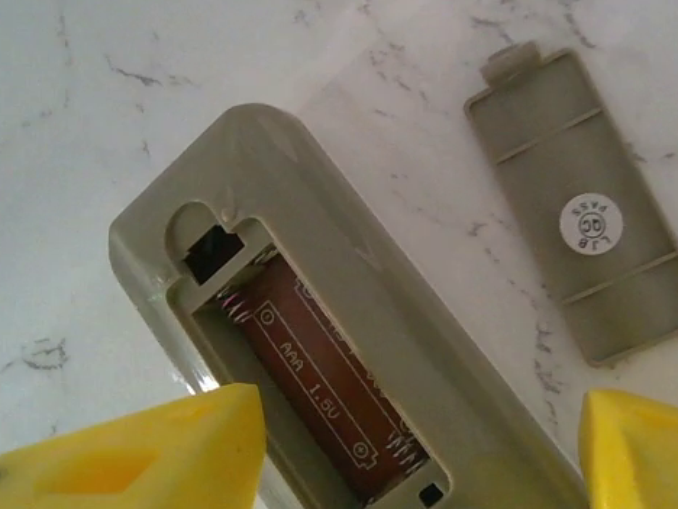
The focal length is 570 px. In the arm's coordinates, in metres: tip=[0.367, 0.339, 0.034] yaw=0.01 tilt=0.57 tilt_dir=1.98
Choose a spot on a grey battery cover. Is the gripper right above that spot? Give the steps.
Grey battery cover: at (587, 222)
Where the gripper would land: (422, 415)
Offset right in the picture ≈ 0.027 m
Offset up in the picture ≈ 0.033 m
Picture right, in the arm's axes = (cos(yaw), sin(yaw)) = (cos(0.01), sin(0.01)) = (1.000, 0.010)
Picture up, in the arm's axes = (-sin(yaw), cos(yaw)) = (-0.010, 1.000)
Move = offset right · picture right + offset up · picture up = 0.027 · (1.000, 0.010) + 0.033 · (-0.010, 1.000) = (0.027, 0.033) m
Target = tip + move = (0.367, 0.339) + (0.027, 0.033) = (0.394, 0.372) m
Length of the move = √(0.027² + 0.033²) = 0.043 m
Lined up (within 0.02 m)? 0.043 ≥ 0.02, so no
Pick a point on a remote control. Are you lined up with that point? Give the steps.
Remote control: at (317, 277)
Where the gripper would land: (422, 415)
Offset right in the picture ≈ -0.017 m
Offset up in the picture ≈ 0.022 m
Picture right, in the arm's axes = (cos(yaw), sin(yaw)) = (cos(0.01), sin(0.01)) = (1.000, 0.010)
Picture up, in the arm's axes = (-sin(yaw), cos(yaw)) = (-0.010, 1.000)
Move = offset right · picture right + offset up · picture up = -0.017 · (1.000, 0.010) + 0.022 · (-0.010, 1.000) = (-0.017, 0.022) m
Target = tip + move = (0.367, 0.339) + (-0.017, 0.022) = (0.350, 0.361) m
Length of the move = √((-0.017)² + 0.022²) = 0.028 m
Lined up (within 0.02 m)? 0.028 ≥ 0.02, so no
